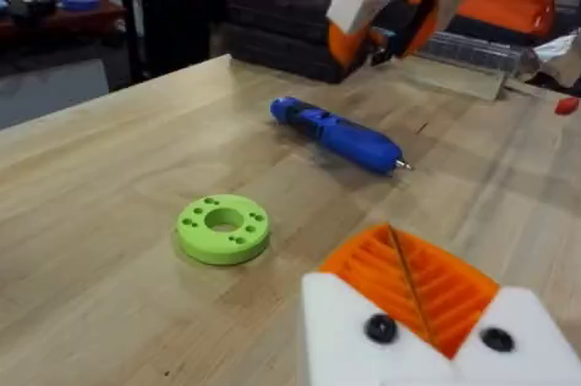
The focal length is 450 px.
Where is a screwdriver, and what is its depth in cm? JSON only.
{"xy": [354, 141], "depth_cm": 54.8}
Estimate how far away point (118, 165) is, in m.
0.53
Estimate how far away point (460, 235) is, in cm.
47.2
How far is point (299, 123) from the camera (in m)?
0.60
